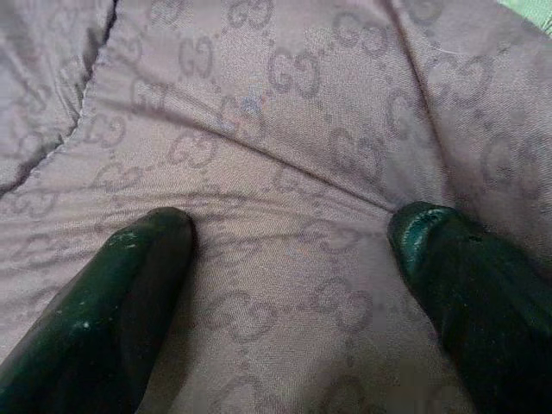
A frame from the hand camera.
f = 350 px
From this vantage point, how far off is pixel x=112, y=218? 10.5 centimeters
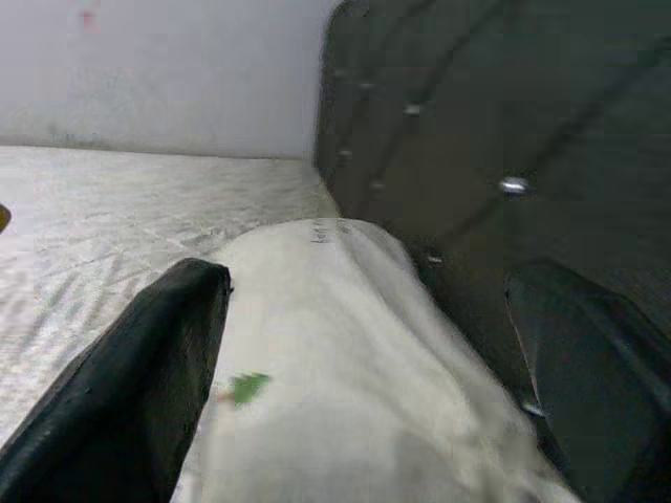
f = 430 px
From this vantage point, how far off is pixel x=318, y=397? 40.4 centimeters
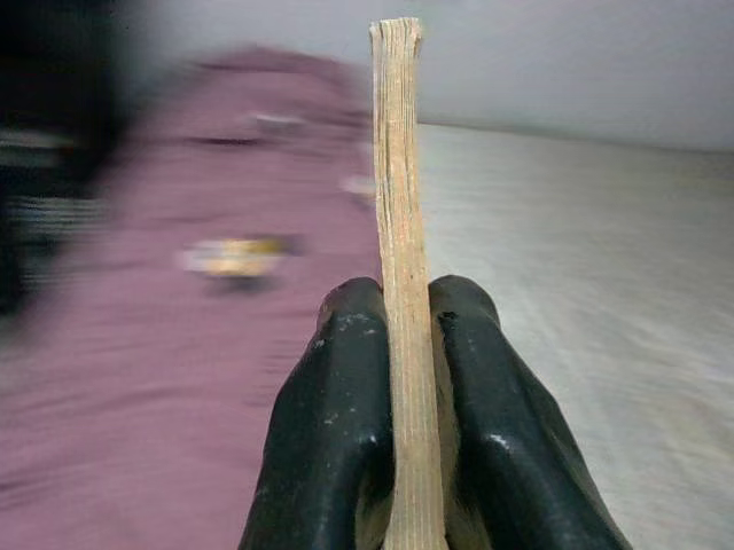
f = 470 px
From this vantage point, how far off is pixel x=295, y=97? 101.0 centimeters
